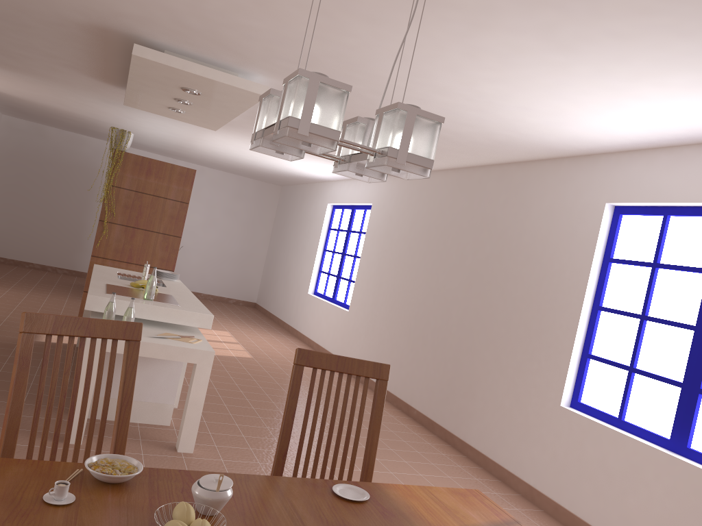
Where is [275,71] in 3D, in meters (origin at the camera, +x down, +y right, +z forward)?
(-1.28, -0.50, 4.05)

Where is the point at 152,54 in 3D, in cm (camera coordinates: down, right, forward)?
(-134, -128, 391)

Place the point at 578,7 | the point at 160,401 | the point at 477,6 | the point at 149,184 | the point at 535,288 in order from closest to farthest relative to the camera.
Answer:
the point at 578,7, the point at 477,6, the point at 160,401, the point at 535,288, the point at 149,184

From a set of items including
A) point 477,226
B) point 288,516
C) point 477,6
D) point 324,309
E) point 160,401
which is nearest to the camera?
point 288,516

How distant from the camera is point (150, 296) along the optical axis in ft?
13.9

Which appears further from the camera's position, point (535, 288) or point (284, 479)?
point (535, 288)

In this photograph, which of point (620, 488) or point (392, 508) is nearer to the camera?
point (392, 508)

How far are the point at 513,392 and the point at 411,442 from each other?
0.98 meters

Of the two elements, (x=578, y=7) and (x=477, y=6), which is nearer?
(x=578, y=7)

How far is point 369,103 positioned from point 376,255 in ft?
10.7

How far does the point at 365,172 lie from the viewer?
135 centimetres

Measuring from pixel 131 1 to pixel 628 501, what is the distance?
399 cm

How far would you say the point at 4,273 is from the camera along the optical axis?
939 cm

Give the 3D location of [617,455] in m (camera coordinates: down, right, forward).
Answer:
(1.17, 1.61, 3.69)

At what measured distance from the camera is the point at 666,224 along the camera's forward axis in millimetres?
3811

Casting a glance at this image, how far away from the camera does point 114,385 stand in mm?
4002

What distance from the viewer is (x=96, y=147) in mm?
10895

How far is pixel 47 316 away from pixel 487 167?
457cm

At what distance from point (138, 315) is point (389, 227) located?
150 inches

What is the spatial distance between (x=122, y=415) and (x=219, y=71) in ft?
9.41

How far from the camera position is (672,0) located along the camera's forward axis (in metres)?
2.09

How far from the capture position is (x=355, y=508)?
163cm

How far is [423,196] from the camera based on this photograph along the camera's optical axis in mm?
6629
